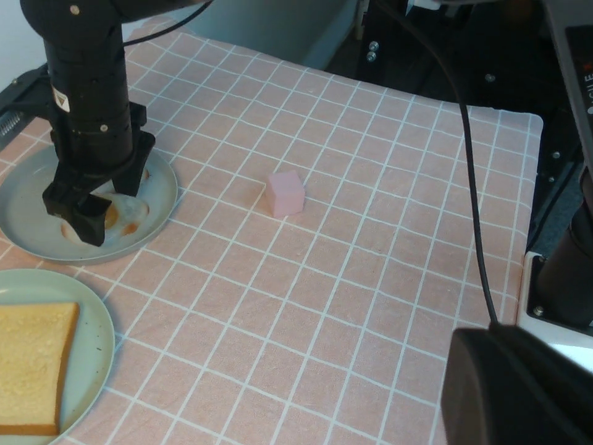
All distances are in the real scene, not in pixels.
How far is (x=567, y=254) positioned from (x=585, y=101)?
0.178 meters

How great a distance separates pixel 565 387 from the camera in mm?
91

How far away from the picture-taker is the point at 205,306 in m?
0.550

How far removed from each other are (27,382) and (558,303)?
0.477 meters

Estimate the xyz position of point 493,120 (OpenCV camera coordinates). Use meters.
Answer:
(0.288, -0.150, 0.837)

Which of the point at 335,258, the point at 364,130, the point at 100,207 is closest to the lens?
the point at 100,207

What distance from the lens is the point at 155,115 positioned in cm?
76.1

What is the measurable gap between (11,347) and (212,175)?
30.8 cm

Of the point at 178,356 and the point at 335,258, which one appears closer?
the point at 178,356

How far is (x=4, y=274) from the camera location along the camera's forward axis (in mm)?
529

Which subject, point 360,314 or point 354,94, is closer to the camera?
point 360,314

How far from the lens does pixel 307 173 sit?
27.96 inches

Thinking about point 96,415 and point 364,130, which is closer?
point 96,415

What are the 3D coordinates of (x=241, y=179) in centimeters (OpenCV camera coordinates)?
(-6.9, -5.3, 68.9)

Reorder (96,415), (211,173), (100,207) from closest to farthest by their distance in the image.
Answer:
(96,415) → (100,207) → (211,173)

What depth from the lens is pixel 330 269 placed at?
0.604 m

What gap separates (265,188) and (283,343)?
0.204 m

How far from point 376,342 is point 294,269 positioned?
0.383 feet

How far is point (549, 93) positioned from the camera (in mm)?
959

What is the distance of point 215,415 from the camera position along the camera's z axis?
0.473 metres

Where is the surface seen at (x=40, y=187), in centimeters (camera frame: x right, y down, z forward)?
(-29.6, -4.0, 63.4)

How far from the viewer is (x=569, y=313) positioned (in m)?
0.527

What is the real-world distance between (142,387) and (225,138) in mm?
369
